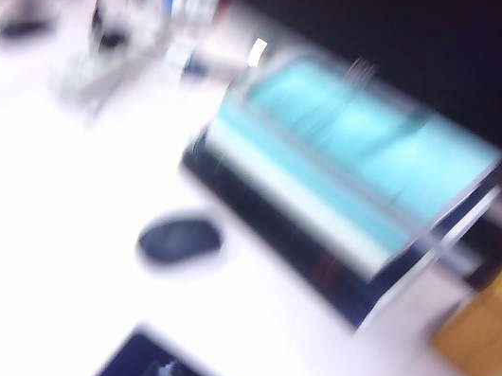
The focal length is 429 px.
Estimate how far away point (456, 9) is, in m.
0.30
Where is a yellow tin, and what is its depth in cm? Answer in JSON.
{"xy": [472, 331], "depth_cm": 36.4}
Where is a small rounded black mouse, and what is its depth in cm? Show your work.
Position in the image: (181, 239)
Endpoints: (141, 248), (216, 230)
Apparent size = √((216 − 141)² + (248 − 230)²) = 77 px
Physical size ≈ 8.5 cm
Distance from the camera = focal length × physical size / apparent size = 429 × 8.5 / 77 = 47.4 cm
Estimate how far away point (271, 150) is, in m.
0.47
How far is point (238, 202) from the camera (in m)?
0.51
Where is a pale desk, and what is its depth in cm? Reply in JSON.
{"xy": [19, 214], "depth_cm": 53.1}
